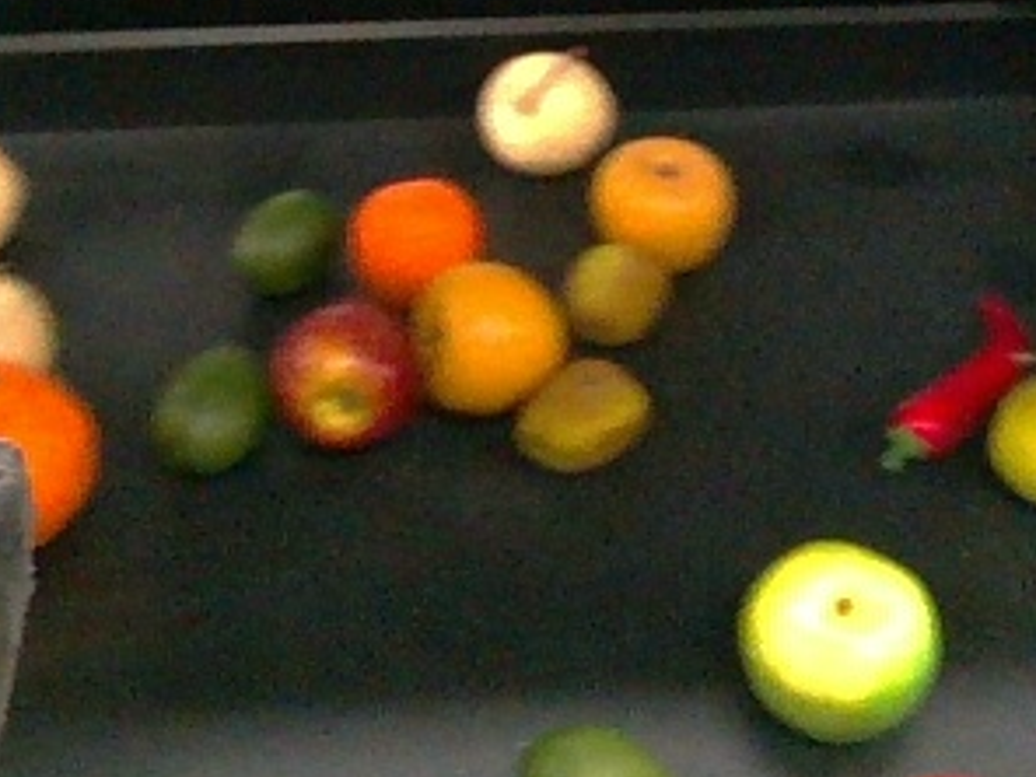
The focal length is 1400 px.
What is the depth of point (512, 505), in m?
0.729
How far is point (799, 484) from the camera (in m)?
0.740
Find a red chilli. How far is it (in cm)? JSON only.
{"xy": [939, 414], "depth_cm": 75.5}
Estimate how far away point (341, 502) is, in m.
0.731
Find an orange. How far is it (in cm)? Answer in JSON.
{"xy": [491, 334], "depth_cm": 75.2}
